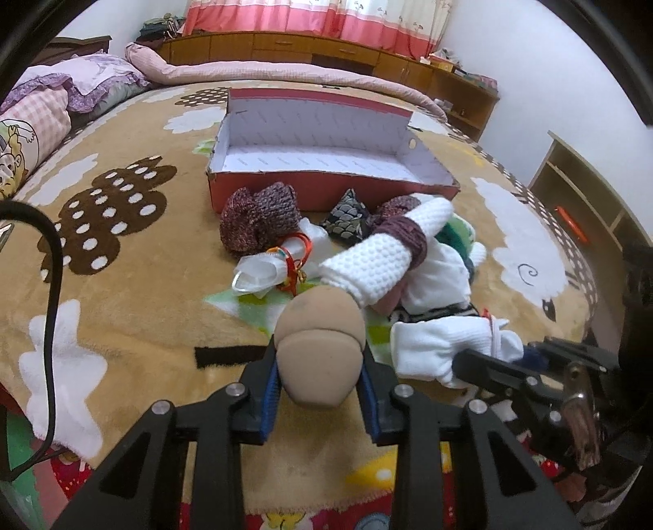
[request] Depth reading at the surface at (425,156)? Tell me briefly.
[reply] Its depth is about 31.0 cm.
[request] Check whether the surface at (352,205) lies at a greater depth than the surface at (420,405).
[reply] Yes
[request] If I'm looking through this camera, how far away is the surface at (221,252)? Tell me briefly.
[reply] I'd say 20.0 cm.
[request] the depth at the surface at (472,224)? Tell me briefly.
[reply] It's roughly 29.9 cm from the lens.
